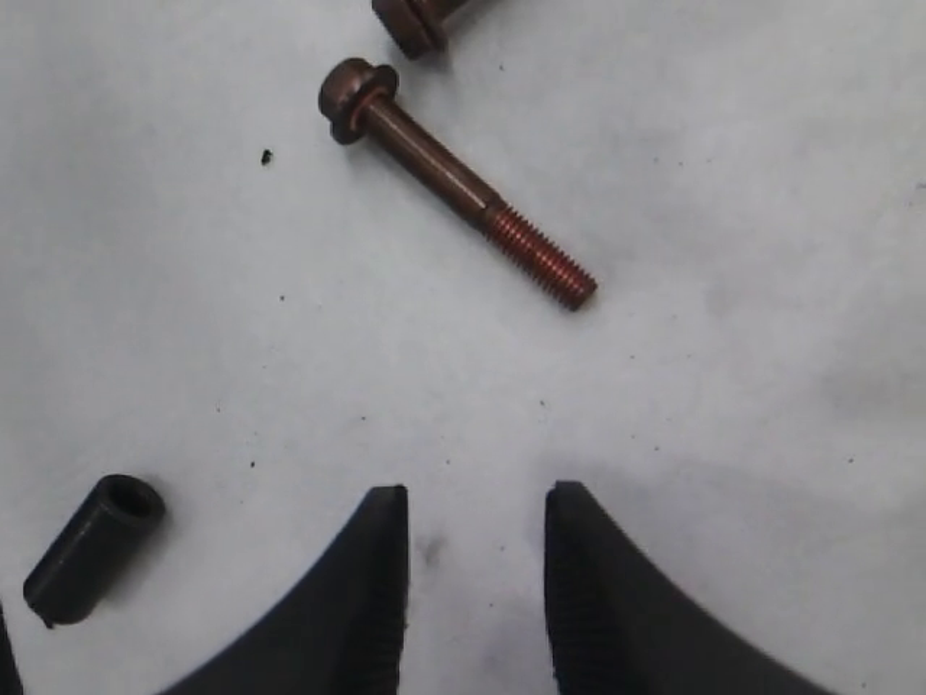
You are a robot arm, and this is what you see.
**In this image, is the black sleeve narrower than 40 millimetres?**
yes

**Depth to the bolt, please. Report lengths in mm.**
155 millimetres

